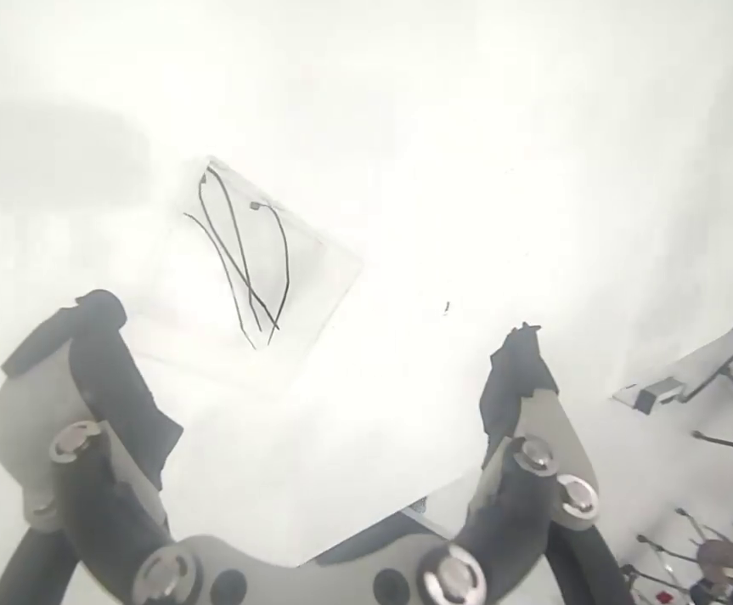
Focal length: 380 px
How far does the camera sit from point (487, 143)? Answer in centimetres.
27.1 cm.
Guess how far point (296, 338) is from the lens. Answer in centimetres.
24.7 cm.
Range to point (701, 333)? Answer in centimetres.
55.5 cm.
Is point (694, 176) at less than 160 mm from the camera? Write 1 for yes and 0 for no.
0
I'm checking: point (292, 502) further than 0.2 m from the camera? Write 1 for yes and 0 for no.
1
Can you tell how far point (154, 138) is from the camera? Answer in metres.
0.171 m.
